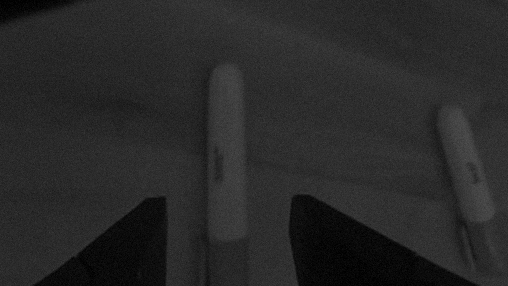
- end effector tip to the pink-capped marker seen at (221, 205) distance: 3.4cm
